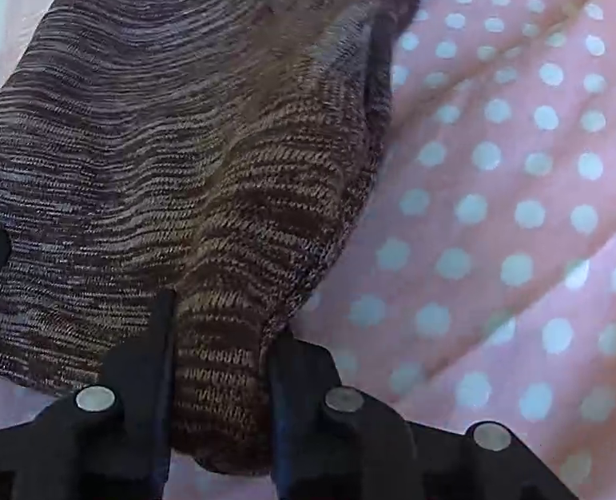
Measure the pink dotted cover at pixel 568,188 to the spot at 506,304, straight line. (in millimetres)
50 millimetres
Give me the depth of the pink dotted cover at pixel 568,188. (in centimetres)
16.0 centimetres
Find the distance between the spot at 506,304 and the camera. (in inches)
5.9 inches
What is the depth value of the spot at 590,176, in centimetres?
15.9 centimetres
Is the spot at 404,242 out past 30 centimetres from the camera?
nope
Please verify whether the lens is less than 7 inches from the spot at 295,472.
yep
